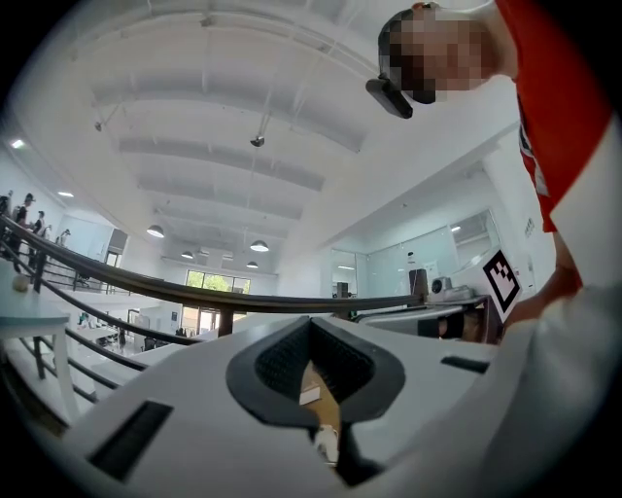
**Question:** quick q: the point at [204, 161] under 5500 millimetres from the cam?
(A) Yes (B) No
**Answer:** A

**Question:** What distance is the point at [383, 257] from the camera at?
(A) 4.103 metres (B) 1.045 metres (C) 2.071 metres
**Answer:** A

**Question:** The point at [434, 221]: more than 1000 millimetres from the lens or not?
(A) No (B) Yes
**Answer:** B

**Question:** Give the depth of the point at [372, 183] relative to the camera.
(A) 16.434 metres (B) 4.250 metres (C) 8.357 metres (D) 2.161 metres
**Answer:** D

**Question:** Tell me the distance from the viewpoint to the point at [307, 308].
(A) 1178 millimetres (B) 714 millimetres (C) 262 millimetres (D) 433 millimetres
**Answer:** B

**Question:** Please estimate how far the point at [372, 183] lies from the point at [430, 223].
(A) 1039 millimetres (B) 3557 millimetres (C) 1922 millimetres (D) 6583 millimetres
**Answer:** C

